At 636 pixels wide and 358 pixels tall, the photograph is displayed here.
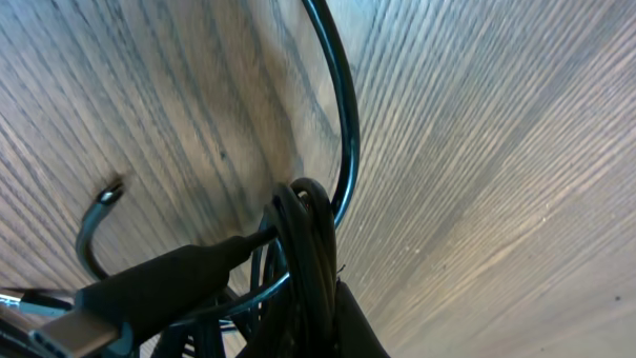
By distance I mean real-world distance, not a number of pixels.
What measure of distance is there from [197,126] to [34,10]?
5.6cm

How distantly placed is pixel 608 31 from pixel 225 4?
5.26 inches

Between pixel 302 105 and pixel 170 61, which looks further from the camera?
pixel 302 105

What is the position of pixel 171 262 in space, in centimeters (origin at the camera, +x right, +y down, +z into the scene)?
(-5.2, 3.0, 12.1)

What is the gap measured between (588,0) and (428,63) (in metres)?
0.054

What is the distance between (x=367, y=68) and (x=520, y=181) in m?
0.126

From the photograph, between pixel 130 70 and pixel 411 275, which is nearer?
pixel 130 70

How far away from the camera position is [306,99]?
0.128 meters

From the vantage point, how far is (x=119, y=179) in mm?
148

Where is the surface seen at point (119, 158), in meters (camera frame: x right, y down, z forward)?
(-0.080, -0.008, 0.138)

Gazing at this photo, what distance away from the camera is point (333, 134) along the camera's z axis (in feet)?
0.470

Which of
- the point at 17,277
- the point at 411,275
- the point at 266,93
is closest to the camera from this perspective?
the point at 266,93

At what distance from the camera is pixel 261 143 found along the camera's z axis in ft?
0.467

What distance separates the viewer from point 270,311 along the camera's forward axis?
7.2 centimetres

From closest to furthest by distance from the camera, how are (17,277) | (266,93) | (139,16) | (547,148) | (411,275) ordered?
1. (139,16)
2. (266,93)
3. (547,148)
4. (17,277)
5. (411,275)

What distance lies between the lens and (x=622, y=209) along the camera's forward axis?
233mm

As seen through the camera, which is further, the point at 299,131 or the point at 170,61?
the point at 299,131

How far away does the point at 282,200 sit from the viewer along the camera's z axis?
0.327ft

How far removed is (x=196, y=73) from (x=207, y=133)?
27mm

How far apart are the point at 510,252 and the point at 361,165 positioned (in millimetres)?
180

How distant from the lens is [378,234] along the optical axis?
0.706ft

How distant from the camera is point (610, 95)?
0.479ft

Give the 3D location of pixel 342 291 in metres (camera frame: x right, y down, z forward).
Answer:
(0.006, 0.027, 0.083)
